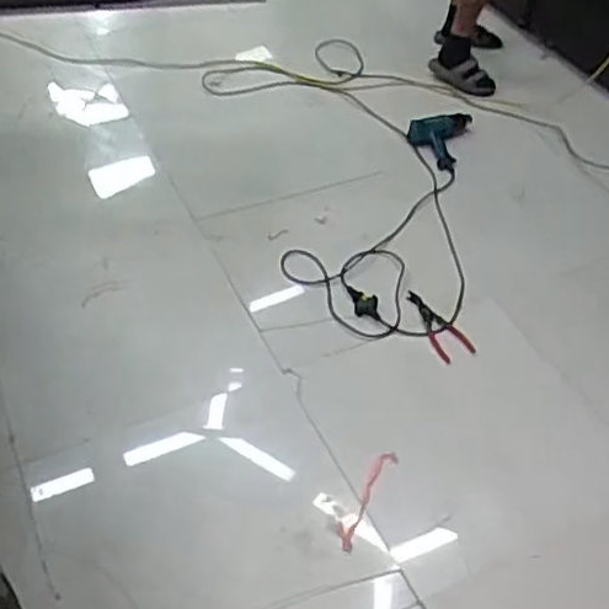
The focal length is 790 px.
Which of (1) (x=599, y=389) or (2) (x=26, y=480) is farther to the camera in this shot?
(1) (x=599, y=389)

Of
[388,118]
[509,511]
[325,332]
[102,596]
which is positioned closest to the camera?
[102,596]

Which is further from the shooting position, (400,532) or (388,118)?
(388,118)

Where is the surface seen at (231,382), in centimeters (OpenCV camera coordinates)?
(-16.6, 17.7, 182.1)

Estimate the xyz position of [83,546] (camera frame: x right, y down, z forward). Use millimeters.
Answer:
(-418, 457, 1515)

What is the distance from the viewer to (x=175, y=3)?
8.292 ft

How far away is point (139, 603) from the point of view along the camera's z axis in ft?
4.755

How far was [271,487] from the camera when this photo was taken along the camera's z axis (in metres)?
1.613

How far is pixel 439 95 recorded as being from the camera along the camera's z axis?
2567mm

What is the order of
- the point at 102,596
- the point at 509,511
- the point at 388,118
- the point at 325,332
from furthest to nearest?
the point at 388,118, the point at 325,332, the point at 509,511, the point at 102,596

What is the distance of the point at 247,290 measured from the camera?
2029 mm

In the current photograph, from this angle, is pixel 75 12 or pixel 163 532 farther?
pixel 75 12

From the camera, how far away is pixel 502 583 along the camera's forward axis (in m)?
1.500

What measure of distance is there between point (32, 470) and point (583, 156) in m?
1.727

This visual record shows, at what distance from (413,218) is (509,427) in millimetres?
629

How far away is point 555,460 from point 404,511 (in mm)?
358

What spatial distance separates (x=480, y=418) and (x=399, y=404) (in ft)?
0.595

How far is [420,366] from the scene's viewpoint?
1840 millimetres

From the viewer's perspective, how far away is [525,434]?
1.738 meters

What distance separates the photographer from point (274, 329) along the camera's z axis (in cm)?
195.1

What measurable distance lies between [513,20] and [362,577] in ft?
6.333

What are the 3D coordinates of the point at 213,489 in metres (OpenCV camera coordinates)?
(-0.183, 0.371, 1.608)

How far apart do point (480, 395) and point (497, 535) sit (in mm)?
342
